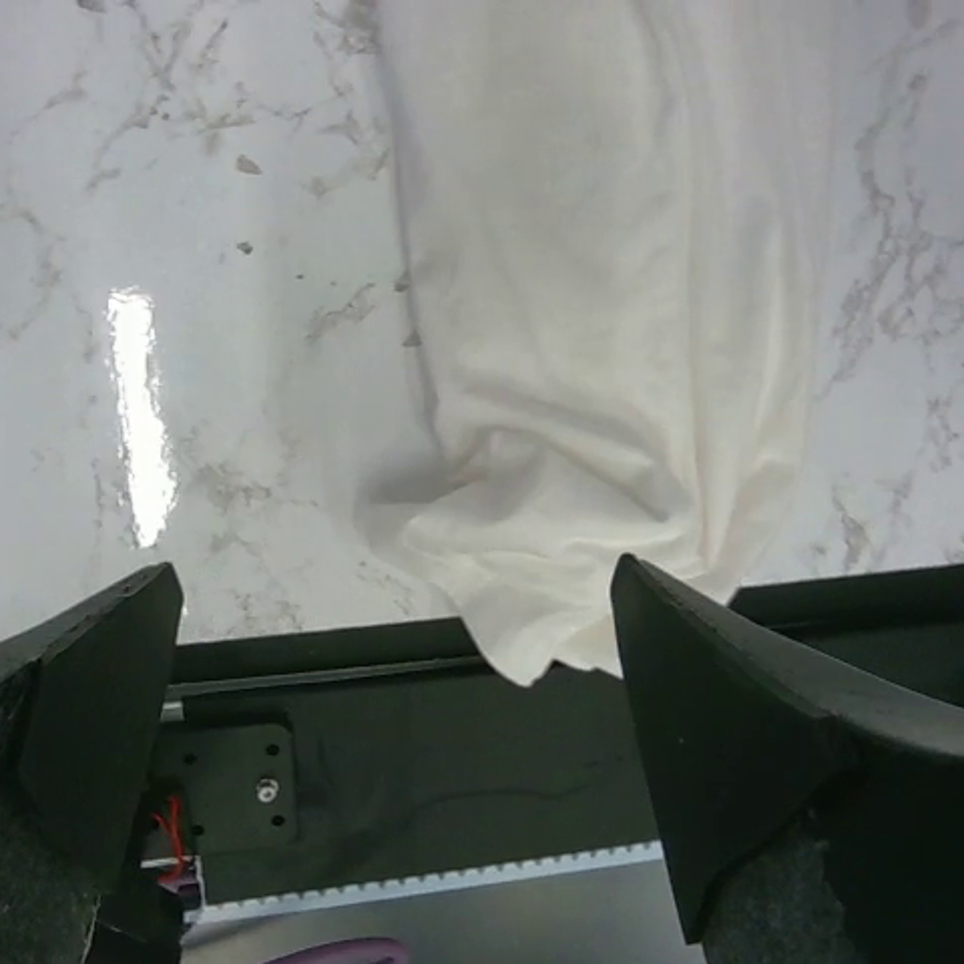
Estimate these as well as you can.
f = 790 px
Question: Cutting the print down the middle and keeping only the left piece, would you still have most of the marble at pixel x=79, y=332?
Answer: Yes

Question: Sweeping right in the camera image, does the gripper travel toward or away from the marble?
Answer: Away from

